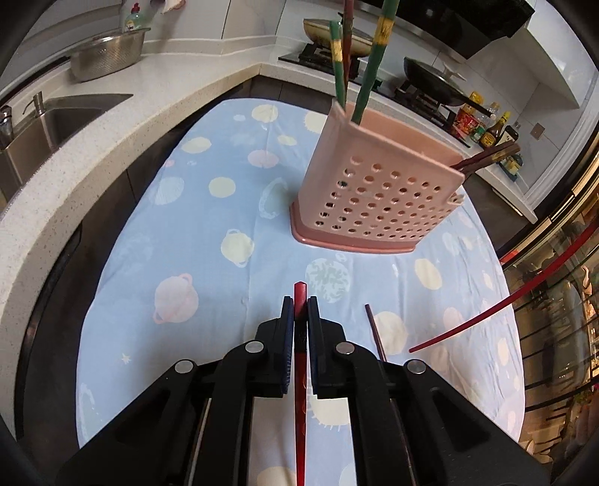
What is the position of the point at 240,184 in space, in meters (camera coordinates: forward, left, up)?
(0.278, 0.075, 0.073)

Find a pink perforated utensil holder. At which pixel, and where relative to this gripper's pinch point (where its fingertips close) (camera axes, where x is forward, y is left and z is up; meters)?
(370,194), offset (0.070, -0.065, 0.078)

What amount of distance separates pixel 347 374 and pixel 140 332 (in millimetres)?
183

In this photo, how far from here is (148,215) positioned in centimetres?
21.5

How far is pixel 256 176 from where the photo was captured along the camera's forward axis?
294 mm

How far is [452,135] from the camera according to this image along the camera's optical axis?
64.5 cm

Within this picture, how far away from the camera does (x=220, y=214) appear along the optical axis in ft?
0.80

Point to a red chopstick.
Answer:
[300,374]

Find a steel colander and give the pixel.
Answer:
(106,54)

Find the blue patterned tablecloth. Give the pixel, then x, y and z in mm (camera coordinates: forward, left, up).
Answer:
(209, 243), at (221, 92, -1)

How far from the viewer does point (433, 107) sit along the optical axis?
726 millimetres

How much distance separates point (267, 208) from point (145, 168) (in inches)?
8.15

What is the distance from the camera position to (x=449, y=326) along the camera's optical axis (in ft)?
0.82

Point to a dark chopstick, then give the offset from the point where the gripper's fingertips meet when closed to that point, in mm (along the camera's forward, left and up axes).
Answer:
(376, 333), offset (87, -79, -60)

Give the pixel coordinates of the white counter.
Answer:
(93, 150)

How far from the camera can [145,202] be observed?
223 millimetres

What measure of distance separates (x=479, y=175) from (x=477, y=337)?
2.183 feet

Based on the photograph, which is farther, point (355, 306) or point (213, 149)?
point (213, 149)

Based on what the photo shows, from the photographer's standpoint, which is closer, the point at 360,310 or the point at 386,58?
the point at 360,310

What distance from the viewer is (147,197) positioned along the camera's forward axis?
0.748 ft

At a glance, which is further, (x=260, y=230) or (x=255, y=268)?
(x=260, y=230)

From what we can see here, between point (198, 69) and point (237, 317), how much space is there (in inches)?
20.75

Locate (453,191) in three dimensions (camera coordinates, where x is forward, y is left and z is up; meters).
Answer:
(0.197, -0.160, 0.054)
